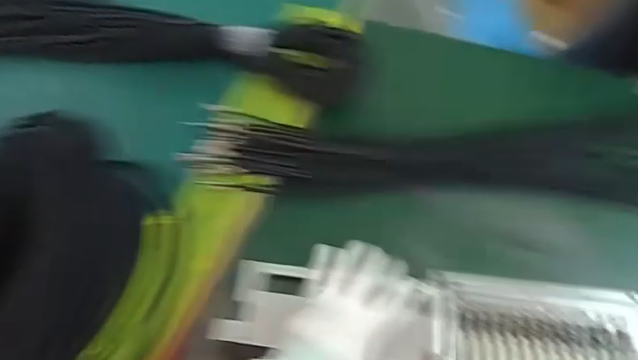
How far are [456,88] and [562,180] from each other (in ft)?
0.620

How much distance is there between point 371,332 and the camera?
0.418 meters

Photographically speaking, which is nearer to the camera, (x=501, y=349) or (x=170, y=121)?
(x=501, y=349)

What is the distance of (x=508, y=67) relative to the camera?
64.6 centimetres

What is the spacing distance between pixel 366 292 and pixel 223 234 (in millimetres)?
168

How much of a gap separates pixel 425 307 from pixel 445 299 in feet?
0.078

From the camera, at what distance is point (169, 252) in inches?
18.33

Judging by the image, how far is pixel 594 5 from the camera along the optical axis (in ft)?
2.465

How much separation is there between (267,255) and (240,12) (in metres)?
0.624

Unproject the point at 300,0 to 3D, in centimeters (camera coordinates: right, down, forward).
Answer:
(-4.3, -38.1, 99.0)

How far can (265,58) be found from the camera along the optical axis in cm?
64.5

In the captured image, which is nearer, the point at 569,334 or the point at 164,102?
the point at 569,334

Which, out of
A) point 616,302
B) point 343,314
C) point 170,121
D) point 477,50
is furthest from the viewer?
point 477,50

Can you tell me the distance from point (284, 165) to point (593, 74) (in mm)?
391

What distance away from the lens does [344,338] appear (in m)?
0.408

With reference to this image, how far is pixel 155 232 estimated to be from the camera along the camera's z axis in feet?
1.551

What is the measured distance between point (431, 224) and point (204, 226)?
10.55 inches

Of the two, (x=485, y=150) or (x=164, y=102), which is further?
(x=485, y=150)

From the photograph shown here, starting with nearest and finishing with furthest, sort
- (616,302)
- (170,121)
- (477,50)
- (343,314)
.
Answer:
(343,314) < (616,302) < (170,121) < (477,50)

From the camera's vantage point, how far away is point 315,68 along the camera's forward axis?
642mm

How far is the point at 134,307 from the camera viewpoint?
43.3 cm

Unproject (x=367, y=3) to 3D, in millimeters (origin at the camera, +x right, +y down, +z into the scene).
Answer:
(200, -744, 1998)

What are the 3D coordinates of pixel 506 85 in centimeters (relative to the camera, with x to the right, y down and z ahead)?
(25.4, -12.7, 65.2)
